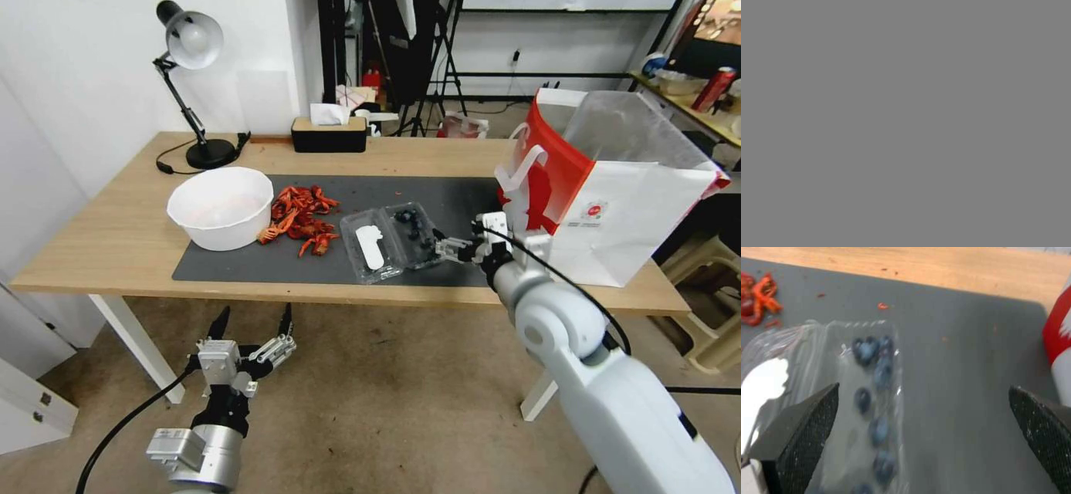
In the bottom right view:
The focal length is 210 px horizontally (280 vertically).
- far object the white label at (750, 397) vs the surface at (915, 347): surface at (915, 347)
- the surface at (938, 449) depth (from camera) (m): 0.212
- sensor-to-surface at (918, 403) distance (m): 0.246
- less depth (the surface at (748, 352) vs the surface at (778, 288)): surface at (748, 352)
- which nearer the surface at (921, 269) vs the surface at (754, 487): surface at (754, 487)
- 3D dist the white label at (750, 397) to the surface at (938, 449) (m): 0.205
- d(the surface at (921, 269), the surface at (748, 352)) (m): 0.344
